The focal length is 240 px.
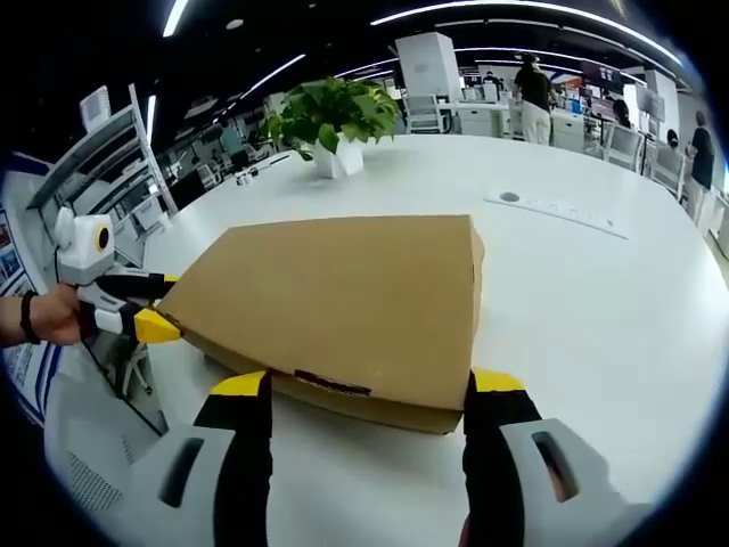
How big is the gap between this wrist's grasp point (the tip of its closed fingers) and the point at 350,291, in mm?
49

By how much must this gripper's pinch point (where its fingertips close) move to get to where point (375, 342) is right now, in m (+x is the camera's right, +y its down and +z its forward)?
(-0.007, -0.021, -0.018)

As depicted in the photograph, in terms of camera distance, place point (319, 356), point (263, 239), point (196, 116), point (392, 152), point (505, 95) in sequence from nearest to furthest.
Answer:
1. point (319, 356)
2. point (263, 239)
3. point (392, 152)
4. point (505, 95)
5. point (196, 116)

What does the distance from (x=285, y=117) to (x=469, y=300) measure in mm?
619

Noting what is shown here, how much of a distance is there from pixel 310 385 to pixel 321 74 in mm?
6853

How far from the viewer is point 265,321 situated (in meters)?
0.136

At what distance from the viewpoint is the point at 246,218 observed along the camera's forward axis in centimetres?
58.6

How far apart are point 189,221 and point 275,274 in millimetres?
983

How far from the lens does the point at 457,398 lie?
0.265 feet

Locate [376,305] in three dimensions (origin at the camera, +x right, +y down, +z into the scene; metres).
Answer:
(0.006, 0.019, 0.127)

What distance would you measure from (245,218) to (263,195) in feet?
0.552

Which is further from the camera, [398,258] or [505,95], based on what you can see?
[505,95]

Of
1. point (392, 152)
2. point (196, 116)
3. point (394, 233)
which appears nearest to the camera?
point (394, 233)

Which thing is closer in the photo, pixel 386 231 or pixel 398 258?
pixel 398 258

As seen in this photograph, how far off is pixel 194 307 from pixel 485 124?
317.9 cm

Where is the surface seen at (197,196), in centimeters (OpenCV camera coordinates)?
(-189.5, -82.3, 214.0)

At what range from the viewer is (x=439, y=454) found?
0.425 feet

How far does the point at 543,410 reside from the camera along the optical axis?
124 millimetres

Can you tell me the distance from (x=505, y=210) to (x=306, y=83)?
1.660 feet

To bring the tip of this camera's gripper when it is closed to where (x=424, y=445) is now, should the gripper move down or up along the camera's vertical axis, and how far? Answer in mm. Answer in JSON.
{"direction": "down", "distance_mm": 73}

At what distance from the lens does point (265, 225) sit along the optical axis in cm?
24.1

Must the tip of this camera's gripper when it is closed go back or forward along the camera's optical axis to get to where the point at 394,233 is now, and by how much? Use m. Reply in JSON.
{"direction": "forward", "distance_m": 0.047}

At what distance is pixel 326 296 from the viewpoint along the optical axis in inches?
5.52

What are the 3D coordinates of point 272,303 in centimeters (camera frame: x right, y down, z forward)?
(-6.0, 2.2, 14.7)

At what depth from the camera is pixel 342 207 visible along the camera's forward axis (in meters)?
0.469

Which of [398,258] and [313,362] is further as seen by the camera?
[398,258]

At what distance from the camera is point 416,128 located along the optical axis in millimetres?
2755
